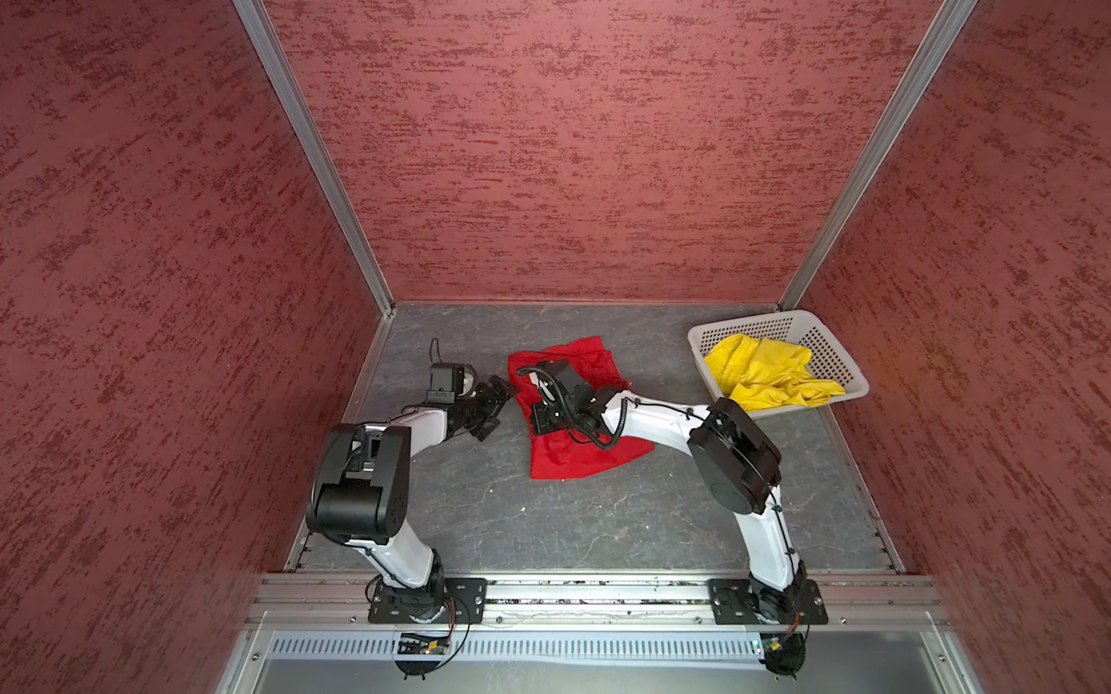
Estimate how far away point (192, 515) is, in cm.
62.6
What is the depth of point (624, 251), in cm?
113.0
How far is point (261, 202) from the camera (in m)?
0.769
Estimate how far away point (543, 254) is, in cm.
112.8
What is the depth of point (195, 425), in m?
0.631
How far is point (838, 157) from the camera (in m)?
0.938
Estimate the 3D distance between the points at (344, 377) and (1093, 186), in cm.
137.2
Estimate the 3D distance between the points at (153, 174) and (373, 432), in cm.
47.0
